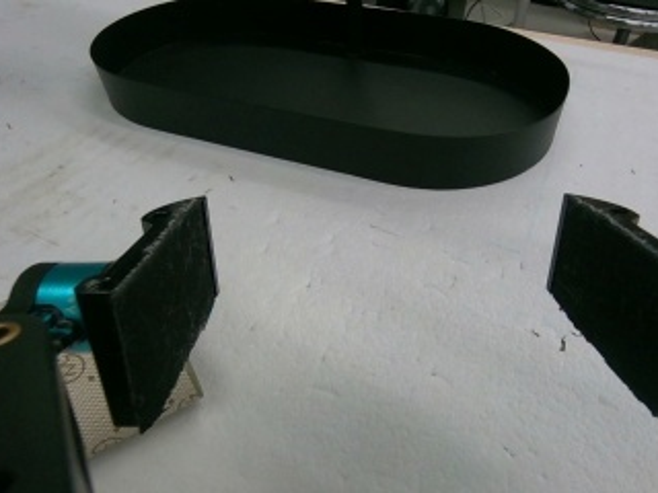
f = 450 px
Prompt: Of the two, the oval tray at (344,144) and pixel (280,469), which one is farther back?
Response: The oval tray at (344,144) is farther.

Prompt: Of the two, pixel (632,311) and pixel (297,420), which one is farther back?
Response: Pixel (297,420) is farther.

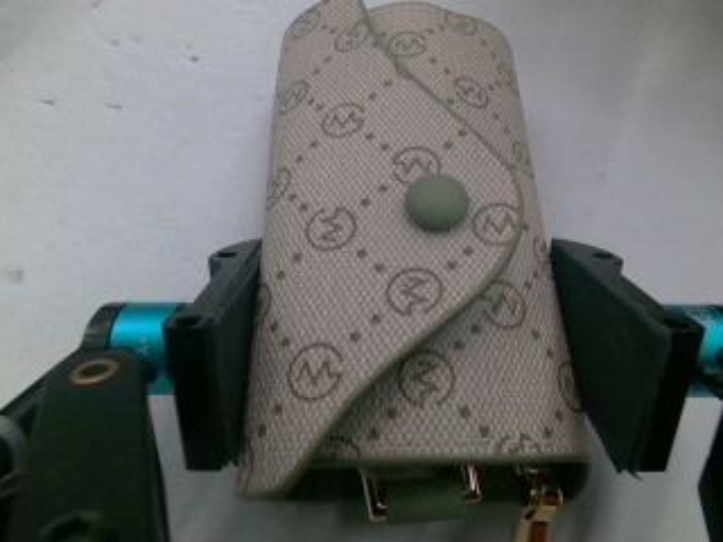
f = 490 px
Prompt: Of the two, the round grey-green snap at (434,204) and pixel (638,175), which one is farther back?
Response: Pixel (638,175) is farther.

Prompt: Of the two, pixel (238,317) and pixel (190,141), which one is farther back?
Response: Pixel (190,141) is farther.

